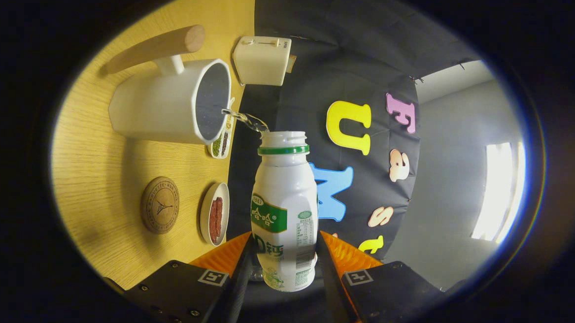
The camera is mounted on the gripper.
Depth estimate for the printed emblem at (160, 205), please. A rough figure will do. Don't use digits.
seventeen centimetres
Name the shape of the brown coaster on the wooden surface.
Round and flat, like a disc
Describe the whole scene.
A wrist or gripper camera with a fisheye view looks at a white bottle with a green ring and green printing between two orange and black fingers. To the left, a wooden surface holds a white pot-like vessel with a wooden handle, a round brown coaster, small dishes and a cream toaster-like appliance. Colourful letters are attached to a black backdrop on the right, with a pale wall and a bright light beyond it.
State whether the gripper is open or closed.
The gripper is partly open, with its fingers apart on either side of a white bottle.
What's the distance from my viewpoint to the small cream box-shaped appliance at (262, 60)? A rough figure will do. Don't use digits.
forty-four centimetres
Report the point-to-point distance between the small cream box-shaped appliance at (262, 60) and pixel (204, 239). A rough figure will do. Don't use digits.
sixty-four centimetres
